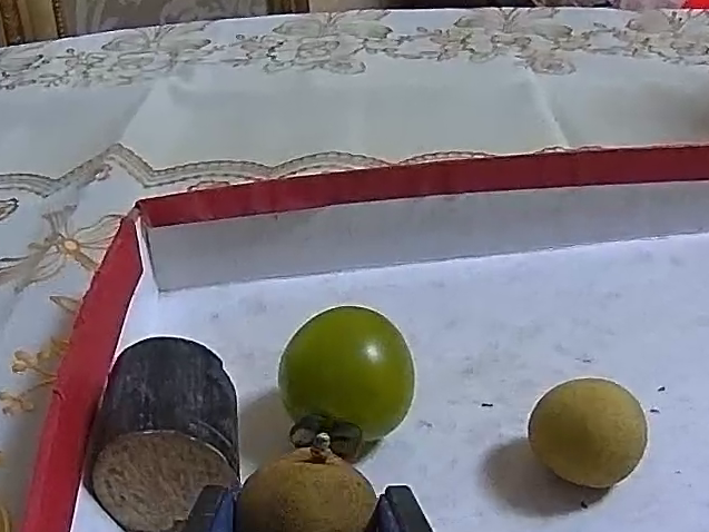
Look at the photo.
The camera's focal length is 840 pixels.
How much is the width of the green fruit near (346, 362)?
1) 18 millimetres
2) 33 millimetres
3) 59 millimetres
4) 10 millimetres
Answer: 2
depth of the brown fruit near (309, 502)
1) 143 millimetres
2) 293 millimetres
3) 70 millimetres
Answer: 1
Tell me the distance from the viewpoint to the green fruit near (346, 362).
1) 407 millimetres
2) 198 millimetres
Answer: 2
Give me the direct distance from the brown fruit near (309, 502) to the green fruit near (346, 362).
1) 30 millimetres
2) 119 millimetres
3) 15 millimetres
4) 59 millimetres
Answer: 4
